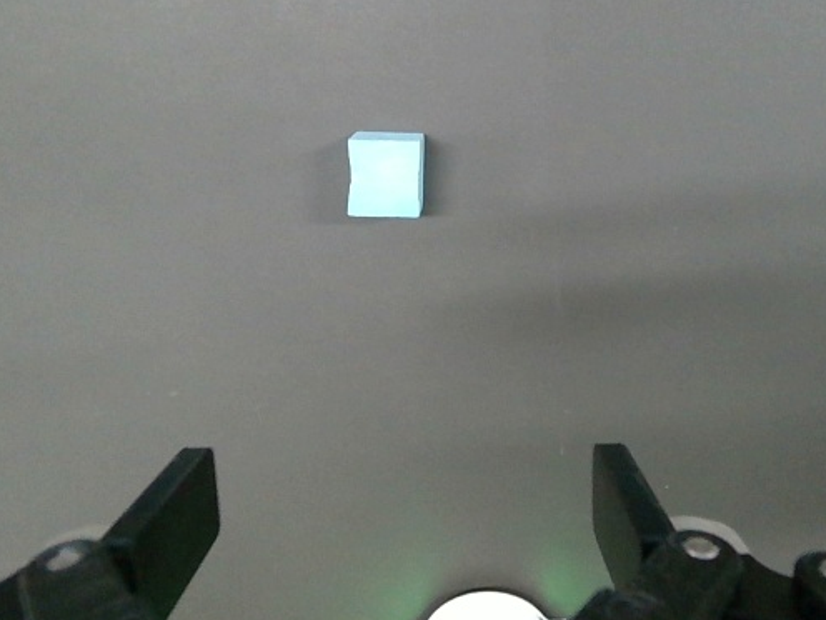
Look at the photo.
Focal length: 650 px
gripper lateral delta to the blue block: left by 3.9 centimetres
gripper-frame up/down to the blue block: up by 9.9 centimetres
camera depth of the blue block: 50.7 centimetres
